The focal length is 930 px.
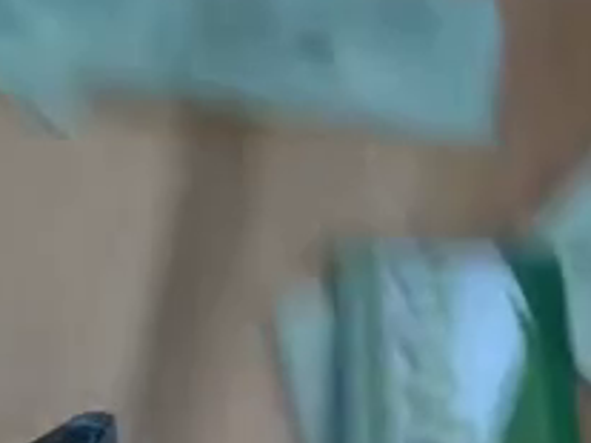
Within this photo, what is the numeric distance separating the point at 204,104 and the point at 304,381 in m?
0.057

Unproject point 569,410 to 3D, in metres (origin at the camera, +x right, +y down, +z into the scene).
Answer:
(0.047, 0.032, 0.156)

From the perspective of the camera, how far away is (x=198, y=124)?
0.177 m

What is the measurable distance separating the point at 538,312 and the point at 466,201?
0.025 meters

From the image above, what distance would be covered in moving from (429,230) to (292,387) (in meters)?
0.038

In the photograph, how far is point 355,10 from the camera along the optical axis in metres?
0.186

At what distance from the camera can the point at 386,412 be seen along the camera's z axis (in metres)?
0.155

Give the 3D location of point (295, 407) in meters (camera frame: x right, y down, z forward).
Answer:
(0.000, 0.032, 0.157)

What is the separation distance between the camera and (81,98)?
6.97 inches

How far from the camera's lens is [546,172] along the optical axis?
0.174m

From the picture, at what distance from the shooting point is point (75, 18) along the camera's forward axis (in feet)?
0.598

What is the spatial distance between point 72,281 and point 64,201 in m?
0.016

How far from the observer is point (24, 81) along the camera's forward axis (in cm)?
17.7

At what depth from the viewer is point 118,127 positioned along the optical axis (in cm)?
17.7

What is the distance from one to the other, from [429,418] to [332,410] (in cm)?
1.6

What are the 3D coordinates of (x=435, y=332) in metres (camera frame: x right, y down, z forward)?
(0.024, 0.020, 0.160)

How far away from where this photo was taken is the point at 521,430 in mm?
154

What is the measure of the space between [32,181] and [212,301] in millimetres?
41
